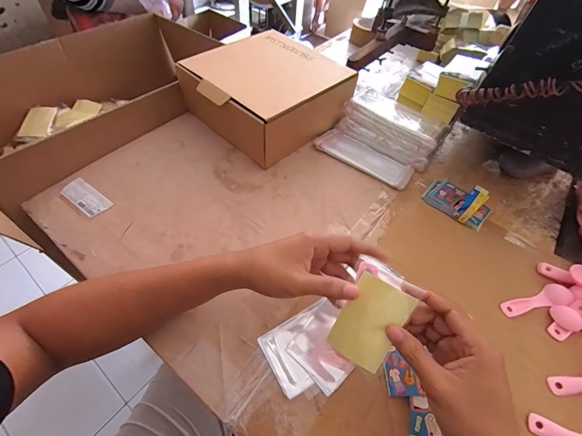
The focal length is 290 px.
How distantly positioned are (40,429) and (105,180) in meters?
0.944

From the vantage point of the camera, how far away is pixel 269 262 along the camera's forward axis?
0.982ft

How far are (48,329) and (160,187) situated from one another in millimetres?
259

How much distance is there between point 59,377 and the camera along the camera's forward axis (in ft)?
3.012

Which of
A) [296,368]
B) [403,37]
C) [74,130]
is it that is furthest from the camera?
[403,37]

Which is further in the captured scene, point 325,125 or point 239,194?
point 325,125

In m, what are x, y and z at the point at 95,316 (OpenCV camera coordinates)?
(-0.214, 0.108, 0.313)

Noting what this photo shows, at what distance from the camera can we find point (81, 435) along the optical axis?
94.6 centimetres

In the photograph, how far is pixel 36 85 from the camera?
0.829 m

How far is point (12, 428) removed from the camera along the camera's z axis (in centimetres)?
85.4

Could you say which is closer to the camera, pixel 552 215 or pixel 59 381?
pixel 552 215

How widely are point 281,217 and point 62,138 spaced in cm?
38.7

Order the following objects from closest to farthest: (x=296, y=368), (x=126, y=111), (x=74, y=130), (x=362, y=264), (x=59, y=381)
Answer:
(x=362, y=264), (x=296, y=368), (x=74, y=130), (x=126, y=111), (x=59, y=381)

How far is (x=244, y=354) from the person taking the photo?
1.157 ft

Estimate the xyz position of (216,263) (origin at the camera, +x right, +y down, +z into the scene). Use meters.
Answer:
(-0.081, 0.050, 0.314)

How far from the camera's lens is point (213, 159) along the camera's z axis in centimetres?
54.3

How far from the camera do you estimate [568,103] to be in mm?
392

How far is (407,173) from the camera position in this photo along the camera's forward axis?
552 millimetres

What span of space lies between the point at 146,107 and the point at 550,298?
74.9 centimetres

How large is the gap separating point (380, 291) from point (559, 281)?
0.343 meters

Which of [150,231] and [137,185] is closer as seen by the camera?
[150,231]

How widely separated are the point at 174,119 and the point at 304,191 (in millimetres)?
333

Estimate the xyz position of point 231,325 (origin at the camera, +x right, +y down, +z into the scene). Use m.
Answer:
(-0.077, 0.139, 0.370)
